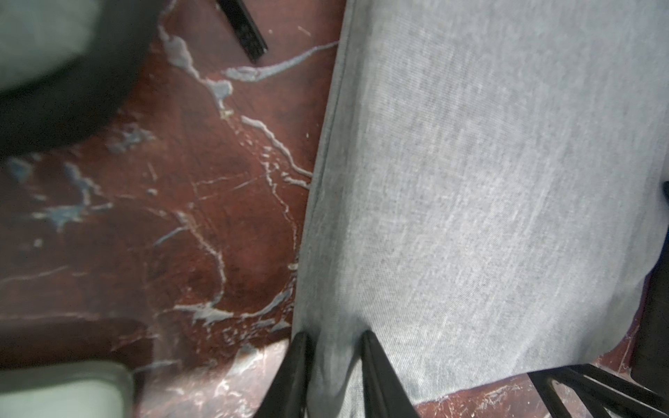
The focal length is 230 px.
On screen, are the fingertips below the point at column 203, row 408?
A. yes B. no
B
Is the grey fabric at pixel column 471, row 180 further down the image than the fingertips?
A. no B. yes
A
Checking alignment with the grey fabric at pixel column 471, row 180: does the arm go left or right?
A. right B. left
A
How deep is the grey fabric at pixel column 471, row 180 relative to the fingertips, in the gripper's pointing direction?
12 mm.
